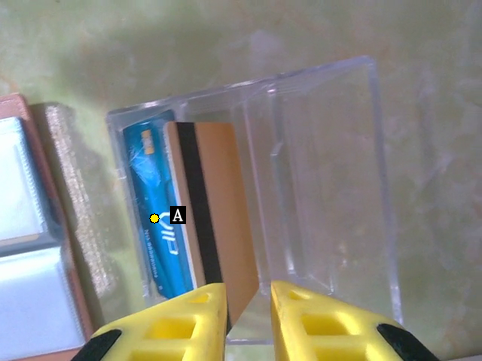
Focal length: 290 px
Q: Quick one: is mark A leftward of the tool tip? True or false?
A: True.
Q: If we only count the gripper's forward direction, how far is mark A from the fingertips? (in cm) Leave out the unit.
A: 5.5
